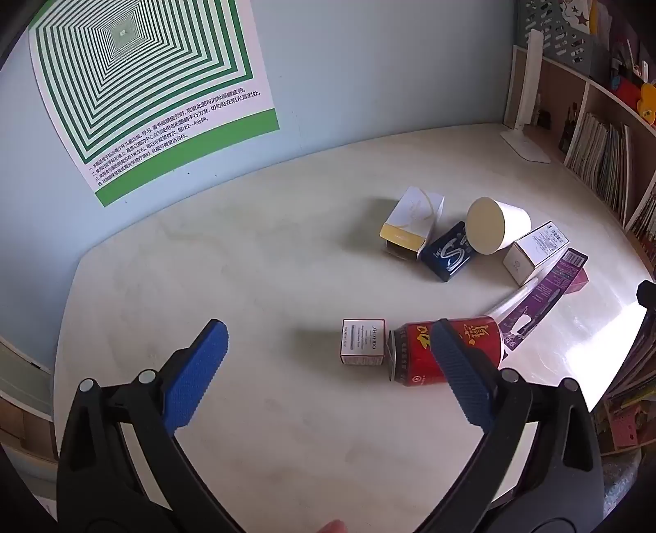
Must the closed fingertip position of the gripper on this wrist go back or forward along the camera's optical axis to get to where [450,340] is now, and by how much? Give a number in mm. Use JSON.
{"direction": "back", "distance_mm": 38}

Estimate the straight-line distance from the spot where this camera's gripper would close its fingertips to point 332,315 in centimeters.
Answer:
18.1

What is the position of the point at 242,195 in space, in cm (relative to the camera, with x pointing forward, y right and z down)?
(49.4, -18.0, -12.6)

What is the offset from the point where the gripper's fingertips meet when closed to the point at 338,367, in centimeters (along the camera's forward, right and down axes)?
(13.5, 1.0, 9.0)

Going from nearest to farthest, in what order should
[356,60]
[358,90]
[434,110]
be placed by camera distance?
1. [356,60]
2. [358,90]
3. [434,110]

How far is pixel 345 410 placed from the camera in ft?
0.768

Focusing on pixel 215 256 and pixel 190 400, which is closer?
pixel 190 400

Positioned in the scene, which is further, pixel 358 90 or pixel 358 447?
pixel 358 90

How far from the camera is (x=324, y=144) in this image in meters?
0.566

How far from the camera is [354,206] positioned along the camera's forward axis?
422 mm

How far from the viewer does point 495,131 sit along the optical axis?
56.6 cm

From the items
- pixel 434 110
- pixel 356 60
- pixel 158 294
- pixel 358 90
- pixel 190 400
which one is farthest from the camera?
pixel 434 110

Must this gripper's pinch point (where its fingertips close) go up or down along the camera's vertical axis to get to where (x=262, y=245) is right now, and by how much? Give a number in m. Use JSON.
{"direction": "up", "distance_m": 0.053}

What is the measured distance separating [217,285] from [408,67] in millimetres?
618

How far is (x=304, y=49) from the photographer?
15.15 inches

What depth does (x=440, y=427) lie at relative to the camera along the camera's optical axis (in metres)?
0.204

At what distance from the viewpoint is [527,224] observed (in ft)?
0.912

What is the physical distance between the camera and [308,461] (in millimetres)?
202

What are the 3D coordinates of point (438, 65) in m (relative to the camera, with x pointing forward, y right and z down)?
(0.456, 0.276, -0.481)

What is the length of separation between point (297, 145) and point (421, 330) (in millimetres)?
497

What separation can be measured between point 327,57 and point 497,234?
468 mm

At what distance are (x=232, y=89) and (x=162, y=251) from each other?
14.25 inches

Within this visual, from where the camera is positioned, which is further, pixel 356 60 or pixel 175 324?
pixel 356 60

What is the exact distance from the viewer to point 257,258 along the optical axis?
38.3cm

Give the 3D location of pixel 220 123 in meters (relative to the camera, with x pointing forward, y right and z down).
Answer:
(0.454, -0.235, -0.288)

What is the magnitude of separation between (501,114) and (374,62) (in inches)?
19.39

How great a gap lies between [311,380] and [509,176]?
1.784ft
